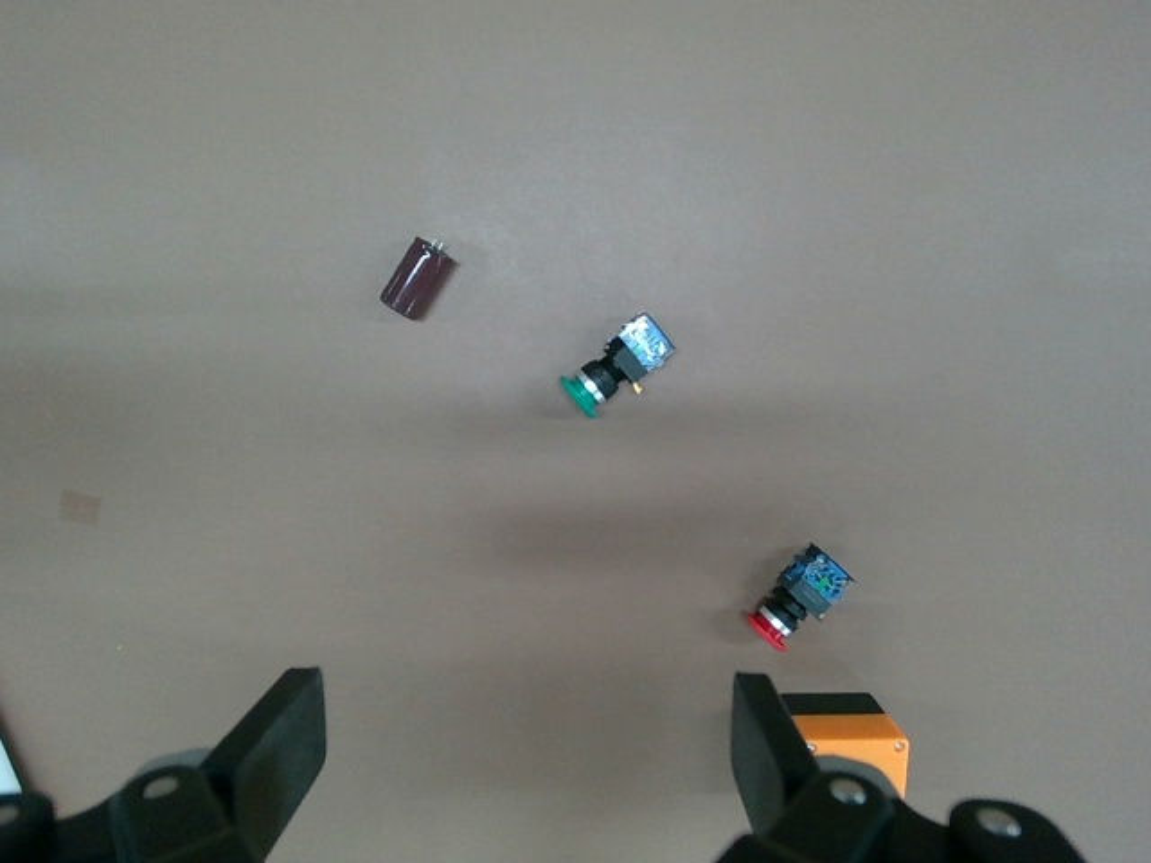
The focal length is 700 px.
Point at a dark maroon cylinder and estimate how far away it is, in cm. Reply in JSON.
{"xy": [425, 268], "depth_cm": 47.4}
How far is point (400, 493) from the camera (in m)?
0.53
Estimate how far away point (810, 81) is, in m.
0.47
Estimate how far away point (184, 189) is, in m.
0.49
